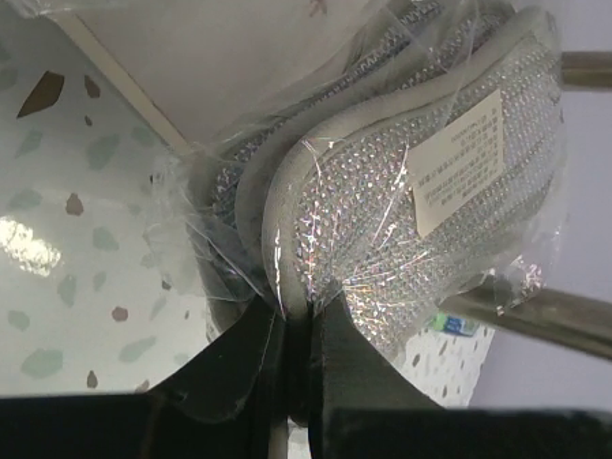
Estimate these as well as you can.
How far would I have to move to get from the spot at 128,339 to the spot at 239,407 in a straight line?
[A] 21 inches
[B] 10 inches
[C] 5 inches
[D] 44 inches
[B]
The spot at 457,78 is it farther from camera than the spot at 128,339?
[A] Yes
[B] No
[B]
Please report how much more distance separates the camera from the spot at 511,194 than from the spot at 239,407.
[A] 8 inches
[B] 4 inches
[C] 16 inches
[B]
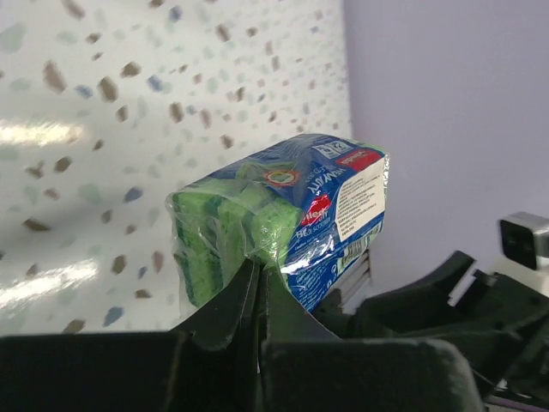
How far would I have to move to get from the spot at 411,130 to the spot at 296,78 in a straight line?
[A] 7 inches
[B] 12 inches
[B]
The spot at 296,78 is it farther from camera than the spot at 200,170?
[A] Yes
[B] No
[A]
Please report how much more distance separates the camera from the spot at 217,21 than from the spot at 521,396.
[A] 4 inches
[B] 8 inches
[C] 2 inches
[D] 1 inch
[A]
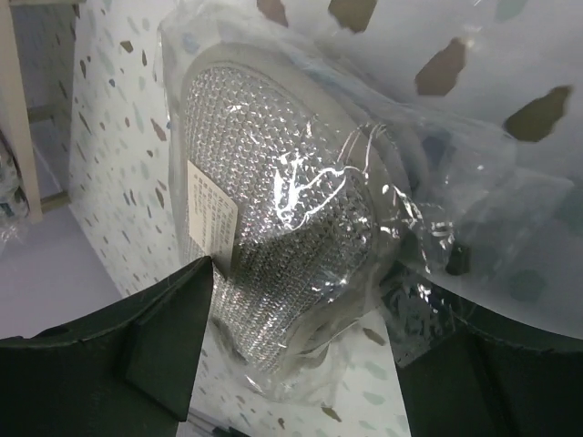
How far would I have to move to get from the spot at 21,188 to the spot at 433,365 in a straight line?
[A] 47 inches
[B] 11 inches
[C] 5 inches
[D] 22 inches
[D]
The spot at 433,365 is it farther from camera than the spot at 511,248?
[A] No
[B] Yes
[A]
